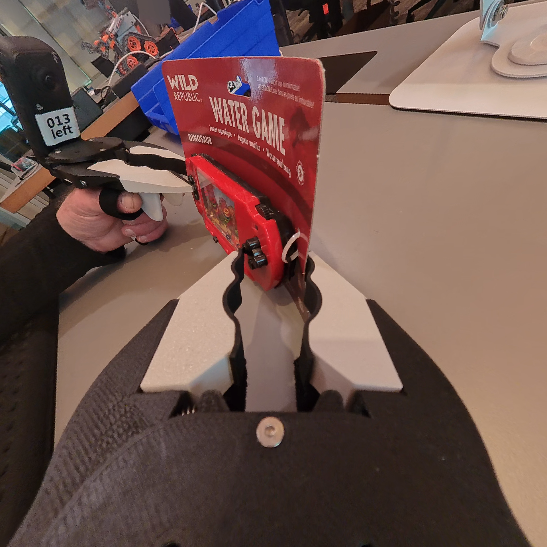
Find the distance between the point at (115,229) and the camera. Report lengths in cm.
Depth: 29.2 cm.

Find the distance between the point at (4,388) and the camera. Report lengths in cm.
Depth: 27.0 cm.

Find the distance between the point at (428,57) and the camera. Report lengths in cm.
Depth: 28.0 cm.

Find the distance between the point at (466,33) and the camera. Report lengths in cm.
Depth: 26.6 cm.

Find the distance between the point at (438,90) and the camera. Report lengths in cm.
Depth: 23.7 cm.

